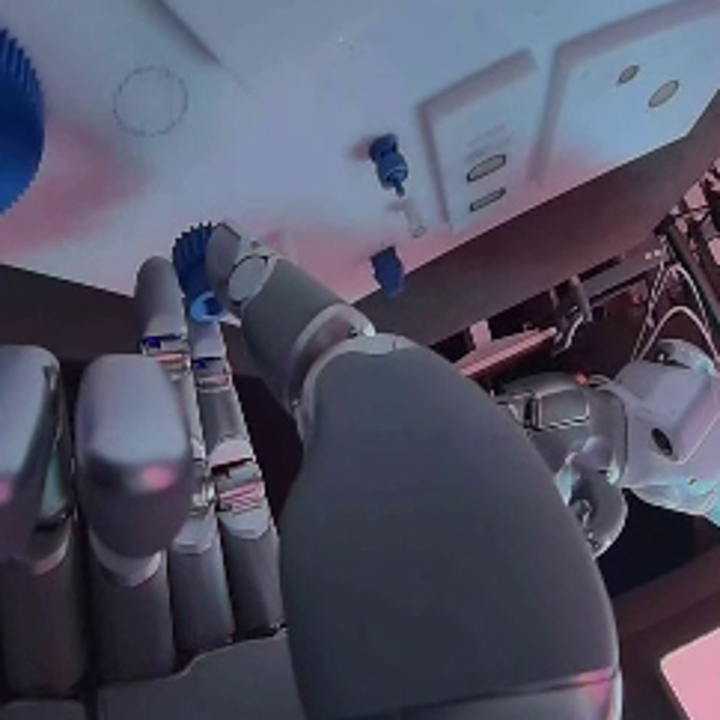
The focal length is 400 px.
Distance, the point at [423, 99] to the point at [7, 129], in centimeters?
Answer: about 14.8 cm
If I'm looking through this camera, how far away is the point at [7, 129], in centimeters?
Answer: about 6.7 cm
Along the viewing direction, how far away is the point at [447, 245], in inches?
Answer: about 12.2 in
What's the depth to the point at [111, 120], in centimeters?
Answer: about 10.0 cm
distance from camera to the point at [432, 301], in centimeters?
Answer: about 45.3 cm
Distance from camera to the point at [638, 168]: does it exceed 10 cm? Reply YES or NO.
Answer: YES
